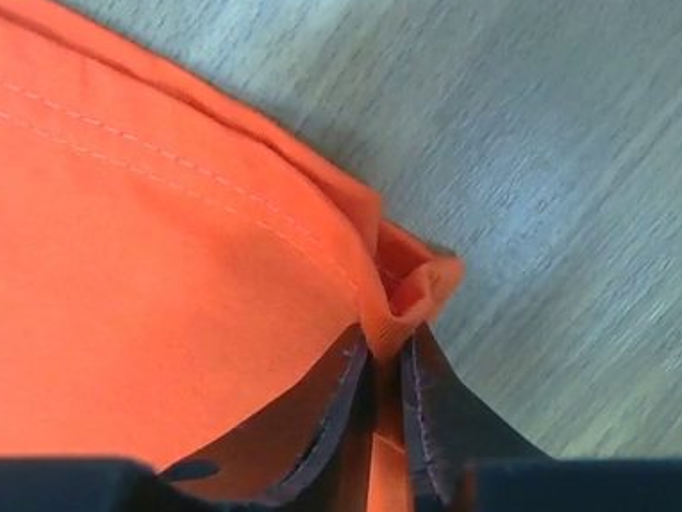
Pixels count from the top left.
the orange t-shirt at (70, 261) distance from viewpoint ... 0.150 m
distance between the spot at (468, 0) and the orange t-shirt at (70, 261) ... 0.095 m
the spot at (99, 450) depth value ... 0.164 m
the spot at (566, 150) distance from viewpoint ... 0.141 m
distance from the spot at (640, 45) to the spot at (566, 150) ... 0.025 m
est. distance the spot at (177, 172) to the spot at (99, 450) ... 0.068 m
